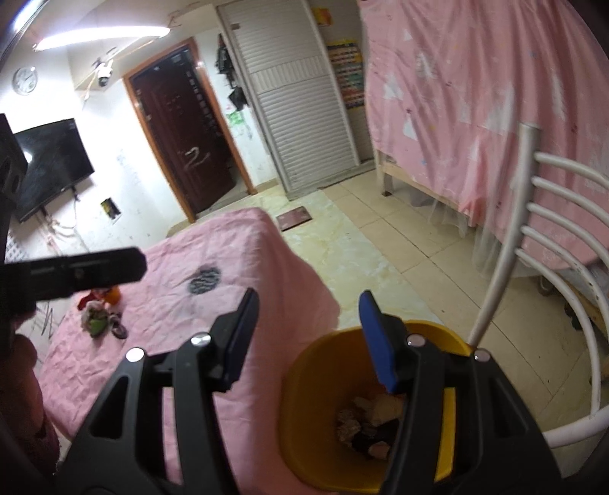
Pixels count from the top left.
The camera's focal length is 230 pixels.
is point (230, 205) closer than 100 cm to the camera
Nope.
is point (201, 69) closer than 300 cm to the camera
Yep.
is point (287, 167) closer than 100 cm to the camera
Nope.
is point (377, 237) closer than 200 cm to the camera
Yep.
is point (177, 196) closer than 130 cm to the camera
Nope.
is point (188, 194) closer than 400 cm to the camera
Yep.
How much distance lies between point (287, 167) and point (230, 205), point to point? Give it in cm.
96 cm.
Distance from point (219, 303) to point (188, 194)? Give it in cm.
271 cm.
